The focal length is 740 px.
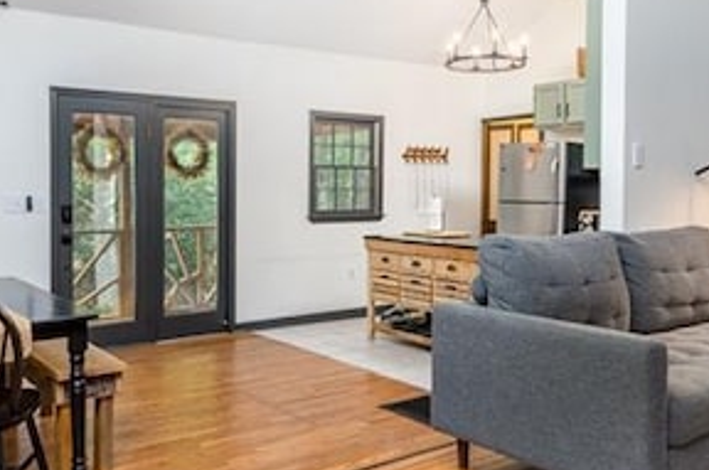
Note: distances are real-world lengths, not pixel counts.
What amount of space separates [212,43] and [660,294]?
4.06 metres

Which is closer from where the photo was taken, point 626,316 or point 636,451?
point 636,451

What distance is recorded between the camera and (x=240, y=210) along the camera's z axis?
20.6 ft

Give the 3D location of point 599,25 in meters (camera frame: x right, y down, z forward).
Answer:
(1.43, -1.23, 4.34)

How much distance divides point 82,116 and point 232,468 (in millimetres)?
3265

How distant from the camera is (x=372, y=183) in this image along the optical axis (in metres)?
7.23

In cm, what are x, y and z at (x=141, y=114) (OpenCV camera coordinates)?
(-166, -94, 570)

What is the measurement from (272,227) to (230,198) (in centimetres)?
50

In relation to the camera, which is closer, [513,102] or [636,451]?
[636,451]

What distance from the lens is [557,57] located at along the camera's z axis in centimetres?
733

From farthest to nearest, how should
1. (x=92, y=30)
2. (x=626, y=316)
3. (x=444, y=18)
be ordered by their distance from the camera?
(x=444, y=18) > (x=92, y=30) > (x=626, y=316)

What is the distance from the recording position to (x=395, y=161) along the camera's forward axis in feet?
24.1

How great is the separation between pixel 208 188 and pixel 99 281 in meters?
1.16

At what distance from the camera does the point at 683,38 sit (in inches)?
171

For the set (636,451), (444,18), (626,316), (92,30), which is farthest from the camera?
(444,18)

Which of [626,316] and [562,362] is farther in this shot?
[626,316]

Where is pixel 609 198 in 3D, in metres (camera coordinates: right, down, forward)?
(1.39, -0.21, 4.11)

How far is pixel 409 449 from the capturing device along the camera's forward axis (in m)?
3.50

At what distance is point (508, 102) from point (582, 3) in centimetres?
116

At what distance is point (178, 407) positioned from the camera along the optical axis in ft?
13.6

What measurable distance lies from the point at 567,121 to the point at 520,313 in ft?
11.1

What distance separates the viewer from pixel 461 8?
7.02m

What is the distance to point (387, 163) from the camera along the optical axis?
728cm
